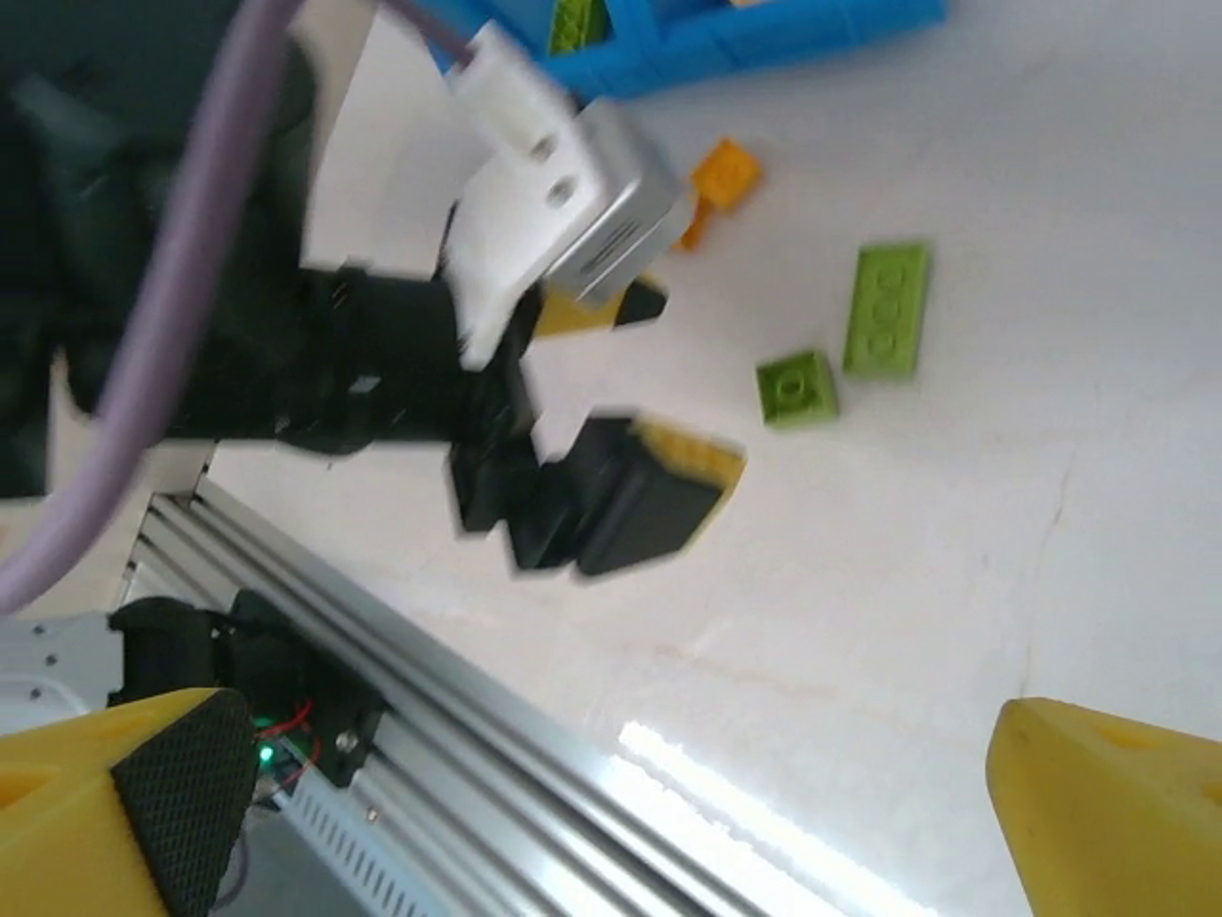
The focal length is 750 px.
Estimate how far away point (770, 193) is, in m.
0.414
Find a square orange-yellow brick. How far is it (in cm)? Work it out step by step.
Location: (722, 180)
Opposite edges: (704, 197), (749, 153)
Span in the image = √((749 - 704)² + (197 - 153)²) = 63 px
True span ≈ 3.4 cm
Distance = focal length · true span / span in the image = 750 · 3.4 / 63 = 40.5 cm
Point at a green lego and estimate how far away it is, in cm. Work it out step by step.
Location: (892, 272)
Opposite edges: (877, 376), (897, 244)
Span in the image = √((897 - 877)² + (376 - 244)²) = 134 px
True span ≈ 6.6 cm
Distance = focal length · true span / span in the image = 750 · 6.6 / 134 = 36.9 cm
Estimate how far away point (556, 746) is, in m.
0.423
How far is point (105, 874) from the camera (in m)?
0.069
